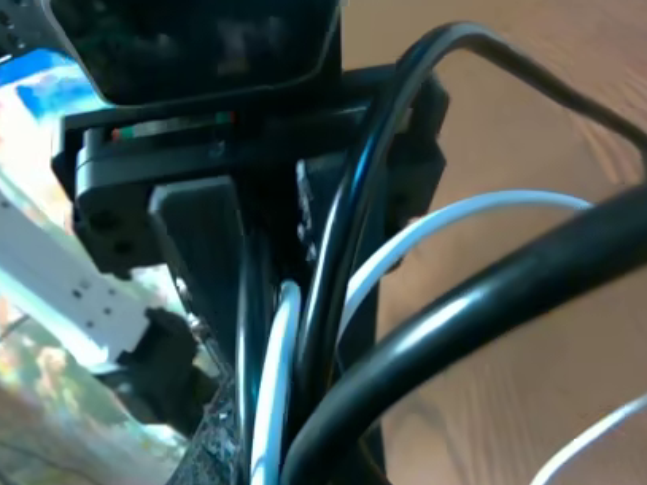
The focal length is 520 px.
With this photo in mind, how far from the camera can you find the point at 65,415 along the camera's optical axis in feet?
4.972

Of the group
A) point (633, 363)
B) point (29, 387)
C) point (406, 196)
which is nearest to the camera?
point (406, 196)

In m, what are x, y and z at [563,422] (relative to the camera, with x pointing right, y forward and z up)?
(0.155, 0.355, -0.117)

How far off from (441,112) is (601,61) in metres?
0.569

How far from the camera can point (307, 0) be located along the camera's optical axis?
0.253ft

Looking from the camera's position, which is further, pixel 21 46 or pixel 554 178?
pixel 554 178

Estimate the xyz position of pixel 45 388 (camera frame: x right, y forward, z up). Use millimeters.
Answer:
(-835, 1462, -441)

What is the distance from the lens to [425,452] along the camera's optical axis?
39.8 centimetres

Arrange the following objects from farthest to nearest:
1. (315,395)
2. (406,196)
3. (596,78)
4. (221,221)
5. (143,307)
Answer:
(596,78) → (143,307) → (406,196) → (221,221) → (315,395)

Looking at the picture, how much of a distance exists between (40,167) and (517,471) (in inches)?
39.98

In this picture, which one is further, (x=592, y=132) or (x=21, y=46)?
(x=592, y=132)

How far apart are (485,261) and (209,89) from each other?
44.3 cm

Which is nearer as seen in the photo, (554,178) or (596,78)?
(554,178)

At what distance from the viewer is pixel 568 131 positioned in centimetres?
55.7

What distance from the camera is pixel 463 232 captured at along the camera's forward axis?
54.5cm

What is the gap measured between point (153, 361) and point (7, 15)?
1.106ft

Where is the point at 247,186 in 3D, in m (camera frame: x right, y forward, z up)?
(-0.018, 0.121, 0.013)

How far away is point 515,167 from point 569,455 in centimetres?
31.8

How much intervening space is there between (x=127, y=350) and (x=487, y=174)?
0.417m

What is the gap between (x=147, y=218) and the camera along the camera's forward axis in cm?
11.9

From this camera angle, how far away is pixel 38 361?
1418 millimetres

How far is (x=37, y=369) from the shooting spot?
142.7 cm

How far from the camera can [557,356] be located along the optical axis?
39.0 cm
